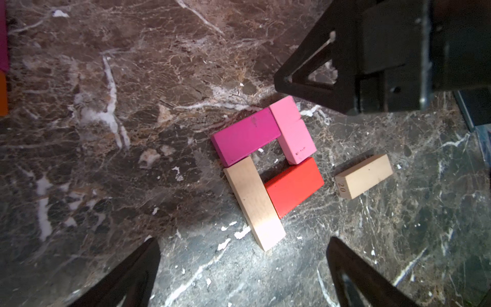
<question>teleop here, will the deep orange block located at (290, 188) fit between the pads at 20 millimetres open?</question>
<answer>no</answer>
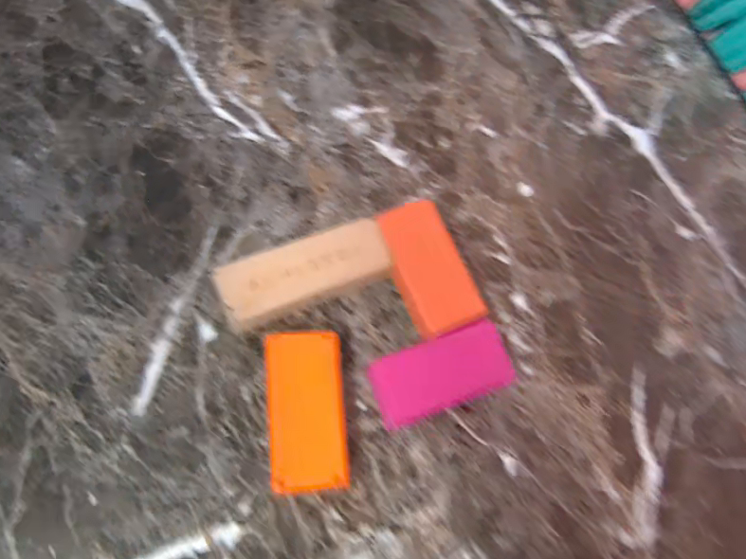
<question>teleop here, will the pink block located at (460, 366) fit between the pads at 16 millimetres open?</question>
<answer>no</answer>
